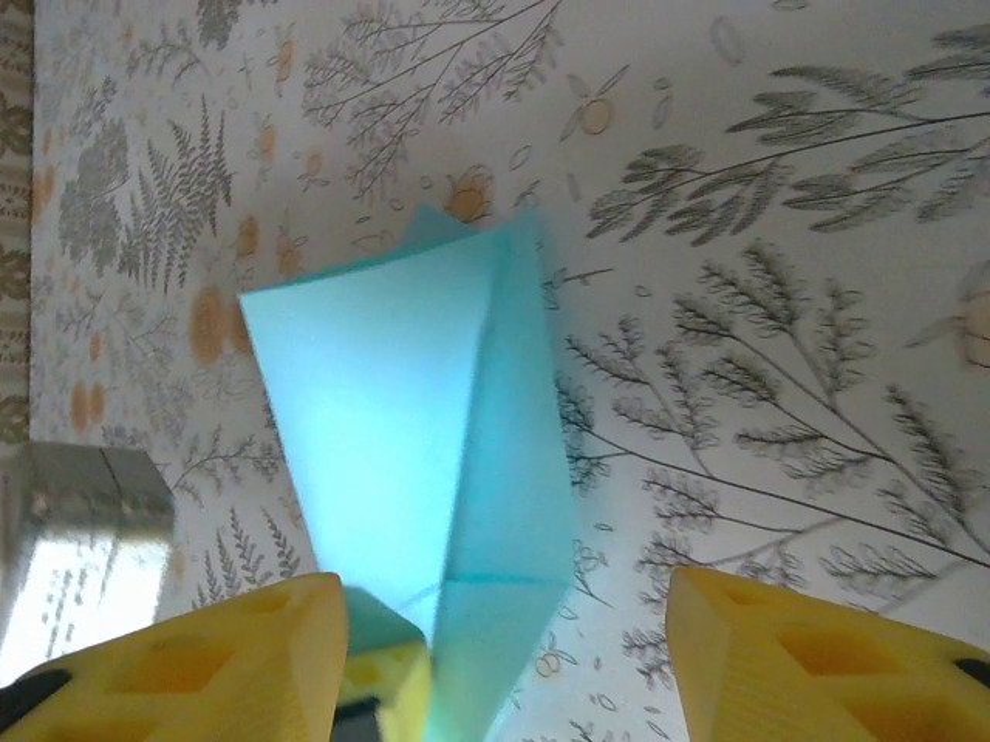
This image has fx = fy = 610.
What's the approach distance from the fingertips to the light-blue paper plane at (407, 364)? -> roughly 3.5 inches
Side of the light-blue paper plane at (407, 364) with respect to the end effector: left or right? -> left
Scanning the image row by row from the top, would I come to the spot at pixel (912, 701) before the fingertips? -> no
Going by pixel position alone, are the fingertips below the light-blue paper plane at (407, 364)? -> yes
